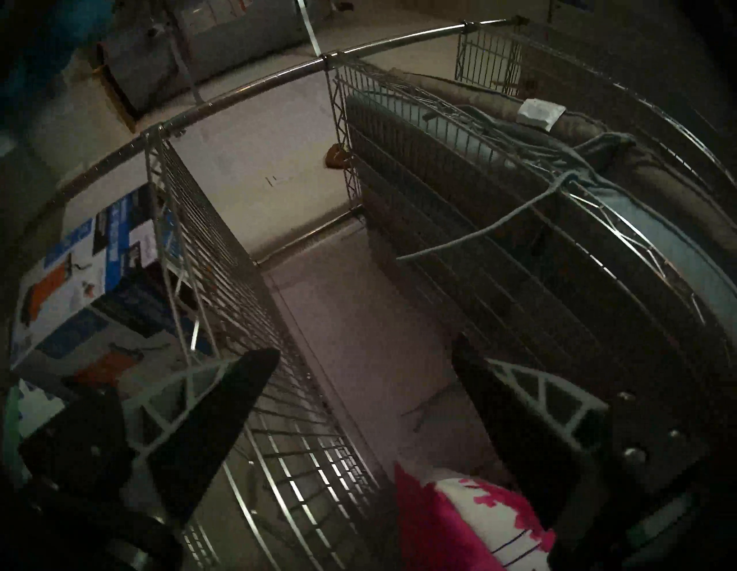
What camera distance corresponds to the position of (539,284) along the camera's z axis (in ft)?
1.22

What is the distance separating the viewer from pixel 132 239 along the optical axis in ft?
1.09

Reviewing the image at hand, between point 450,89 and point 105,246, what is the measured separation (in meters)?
0.60

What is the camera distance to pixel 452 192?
0.43m

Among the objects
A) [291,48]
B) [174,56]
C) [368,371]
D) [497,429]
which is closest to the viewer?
[497,429]

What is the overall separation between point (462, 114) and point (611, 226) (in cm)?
21.6

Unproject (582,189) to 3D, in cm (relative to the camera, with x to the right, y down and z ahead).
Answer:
(21.4, -8.8, 24.7)

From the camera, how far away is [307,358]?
2.614 feet

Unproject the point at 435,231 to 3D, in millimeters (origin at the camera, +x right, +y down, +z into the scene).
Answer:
(136, -91, 534)

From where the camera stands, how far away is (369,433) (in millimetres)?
673

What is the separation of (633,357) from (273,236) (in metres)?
0.95

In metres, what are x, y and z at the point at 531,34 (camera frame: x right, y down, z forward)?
(0.478, -0.702, 0.646)

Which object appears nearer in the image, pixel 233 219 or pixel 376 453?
pixel 376 453

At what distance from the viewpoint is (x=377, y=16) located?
6.944ft

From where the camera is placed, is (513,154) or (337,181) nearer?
(513,154)

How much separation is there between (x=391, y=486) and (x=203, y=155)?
152.3 cm

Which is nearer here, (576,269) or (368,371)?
(576,269)

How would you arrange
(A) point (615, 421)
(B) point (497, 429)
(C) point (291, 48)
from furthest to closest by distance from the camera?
(C) point (291, 48) > (B) point (497, 429) > (A) point (615, 421)

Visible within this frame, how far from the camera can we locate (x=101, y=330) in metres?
0.32

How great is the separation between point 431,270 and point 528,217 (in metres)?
0.32

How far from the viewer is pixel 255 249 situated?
919 mm

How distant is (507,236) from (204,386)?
407 millimetres

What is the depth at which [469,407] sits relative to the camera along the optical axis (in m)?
0.68
